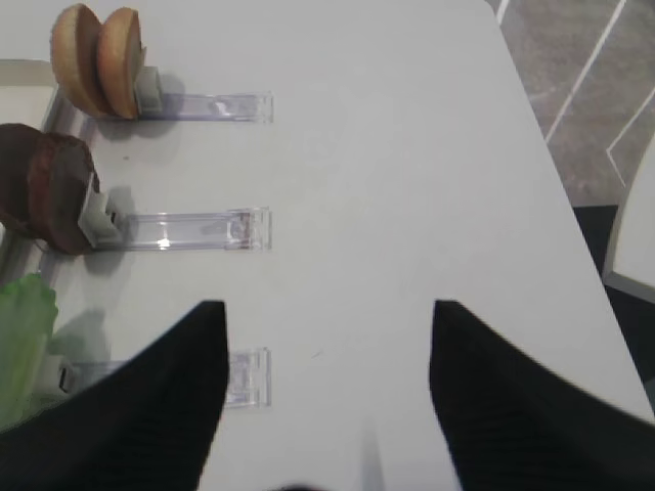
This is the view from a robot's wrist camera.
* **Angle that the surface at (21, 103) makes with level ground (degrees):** 0°
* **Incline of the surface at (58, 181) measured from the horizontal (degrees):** 88°
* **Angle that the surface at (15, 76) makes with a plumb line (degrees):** 23°
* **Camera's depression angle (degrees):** 58°
